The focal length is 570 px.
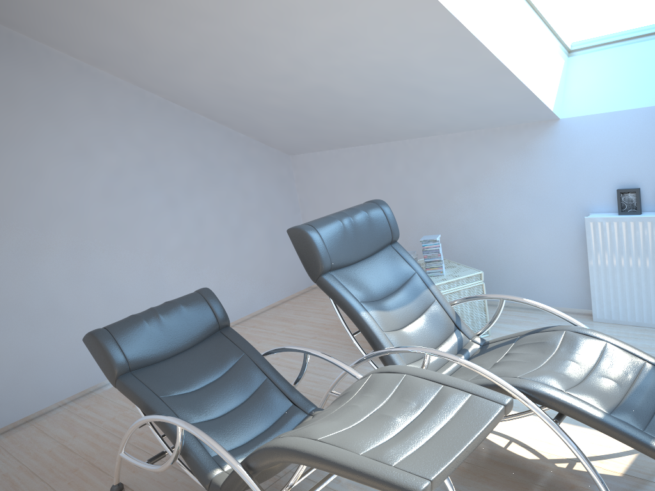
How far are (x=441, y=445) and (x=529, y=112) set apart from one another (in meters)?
2.96

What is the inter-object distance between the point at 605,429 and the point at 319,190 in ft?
13.5

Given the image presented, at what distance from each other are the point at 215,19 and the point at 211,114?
5.83ft

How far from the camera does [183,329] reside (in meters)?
3.10

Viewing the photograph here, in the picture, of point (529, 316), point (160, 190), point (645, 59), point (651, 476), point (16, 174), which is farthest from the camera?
point (160, 190)

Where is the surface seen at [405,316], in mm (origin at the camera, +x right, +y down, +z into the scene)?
(435, 399, 3175)

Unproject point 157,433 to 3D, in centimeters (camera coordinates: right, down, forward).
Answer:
(-82, 90, 272)

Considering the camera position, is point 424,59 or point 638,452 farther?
point 424,59

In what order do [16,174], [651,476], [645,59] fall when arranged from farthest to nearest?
[16,174] > [645,59] > [651,476]

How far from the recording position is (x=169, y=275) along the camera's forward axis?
508 centimetres

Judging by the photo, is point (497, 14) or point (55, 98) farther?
point (55, 98)

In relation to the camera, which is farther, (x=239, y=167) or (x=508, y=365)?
(x=239, y=167)

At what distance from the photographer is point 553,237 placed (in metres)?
4.38

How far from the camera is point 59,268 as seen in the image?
4.39 m

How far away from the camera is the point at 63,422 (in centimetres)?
411

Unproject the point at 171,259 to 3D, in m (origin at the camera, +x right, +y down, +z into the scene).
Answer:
(-1.40, 0.12, 5.09)

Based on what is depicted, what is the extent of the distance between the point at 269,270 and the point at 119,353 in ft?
10.3

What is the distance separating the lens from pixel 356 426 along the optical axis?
2.05 m

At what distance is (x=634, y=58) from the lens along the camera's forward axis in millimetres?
3852

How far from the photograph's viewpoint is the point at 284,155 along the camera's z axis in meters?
6.05

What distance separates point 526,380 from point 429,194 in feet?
9.20

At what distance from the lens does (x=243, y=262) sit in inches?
223

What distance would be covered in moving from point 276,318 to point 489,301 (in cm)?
203
